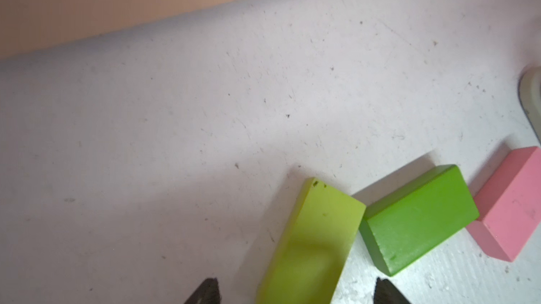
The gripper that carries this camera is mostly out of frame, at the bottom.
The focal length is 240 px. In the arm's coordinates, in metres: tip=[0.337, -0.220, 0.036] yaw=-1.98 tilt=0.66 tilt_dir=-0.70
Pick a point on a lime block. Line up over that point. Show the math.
Lime block: pixel (306, 255)
Where the gripper would land: (290, 286)
Error right in the image ~ 0.007 m
Error up in the image ~ 0.012 m
Image right, in the arm's axes = (cos(yaw), sin(yaw)) = (cos(-1.98), sin(-1.98)) = (-0.398, -0.917)
Image up, in the arm's axes = (-sin(yaw), cos(yaw)) = (0.917, -0.398)
Move = error right * image right + error up * image up = 0.007 * (-0.398, -0.917) + 0.012 * (0.917, -0.398) = (0.008, -0.011) m
New position = tip + move = (0.337, -0.220) + (0.008, -0.011) = (0.345, -0.231) m
Distance to move = sqrt(0.008**2 + (-0.011)**2) = 0.014 m
Lined up to begin with (within 0.02 m)? 0.014 < 0.02, so yes
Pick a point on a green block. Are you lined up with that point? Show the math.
Green block: pixel (418, 217)
Where the gripper would land: (290, 286)
Error right in the image ~ 0.063 m
Error up in the image ~ 0.026 m
Image right, in the arm's axes = (cos(yaw), sin(yaw)) = (cos(-1.98), sin(-1.98)) = (-0.398, -0.917)
Image up, in the arm's axes = (-sin(yaw), cos(yaw)) = (0.917, -0.398)
Move = error right * image right + error up * image up = 0.063 * (-0.398, -0.917) + 0.026 * (0.917, -0.398) = (-0.001, -0.068) m
New position = tip + move = (0.337, -0.220) + (-0.001, -0.068) = (0.336, -0.288) m
Distance to move = sqrt((-0.001)**2 + (-0.068)**2) = 0.068 m
Lined up (within 0.02 m)? 0.068 >= 0.02, so no
